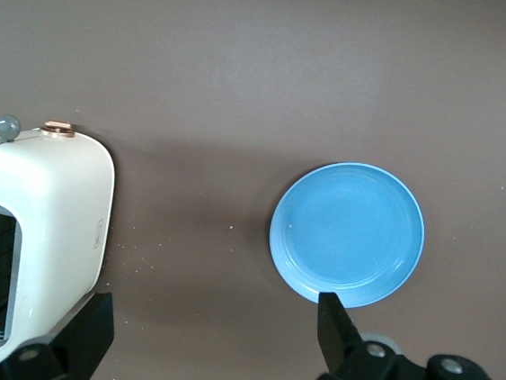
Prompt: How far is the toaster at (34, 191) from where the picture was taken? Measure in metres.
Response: 0.311 metres.

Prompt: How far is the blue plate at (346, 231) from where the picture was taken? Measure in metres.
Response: 0.470 metres.

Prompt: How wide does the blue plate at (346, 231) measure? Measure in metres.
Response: 0.198 metres.

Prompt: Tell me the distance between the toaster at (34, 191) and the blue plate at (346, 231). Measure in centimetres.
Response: 37.2 centimetres.

